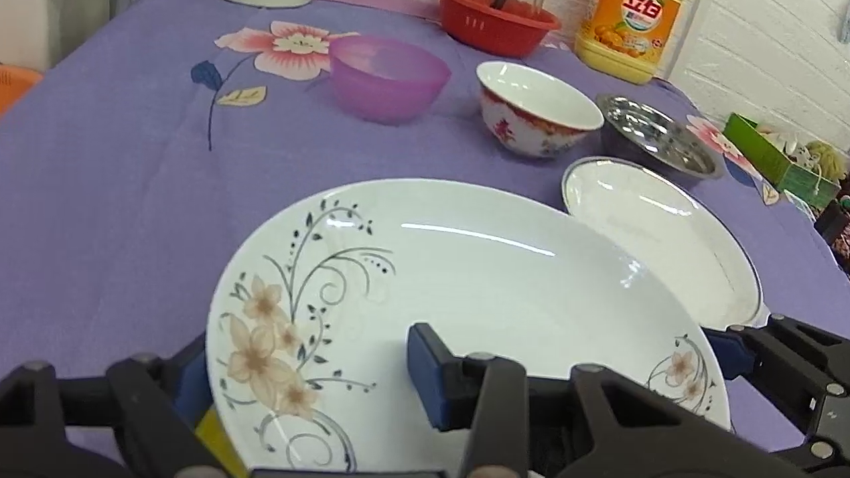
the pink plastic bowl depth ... 35.6cm
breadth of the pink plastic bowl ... 8.6cm
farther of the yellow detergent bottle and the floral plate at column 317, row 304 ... the yellow detergent bottle
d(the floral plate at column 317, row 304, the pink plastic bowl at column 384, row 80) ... 23.0cm
